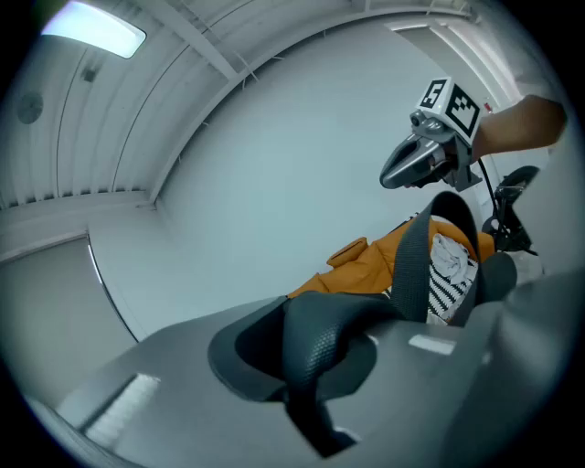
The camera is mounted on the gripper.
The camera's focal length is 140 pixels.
From where the camera stands, is pixel (x=185, y=186) or pixel (x=284, y=123) closer? Reply in plain English. Closer: pixel (x=284, y=123)
does pixel (x=382, y=221) exceed 790 mm in distance from the camera Yes.
What is the depth value of pixel (x=366, y=201)? Reply in plain English. The camera is 1084 mm from pixel (x=366, y=201).
What distance separates pixel (x=366, y=201) from pixel (x=271, y=179)? Reply in plain English. Approximately 870 mm.
What distance separates pixel (x=271, y=179) from the camera? Reply in plain English. Its depth is about 1225 mm.
For this image, determine the depth of pixel (x=328, y=144). Reply in plain English. Pixel (x=328, y=144) sits about 1064 mm away.
Depth of pixel (x=348, y=200) from the viewer? Reply in plain English. About 1117 mm from the camera.
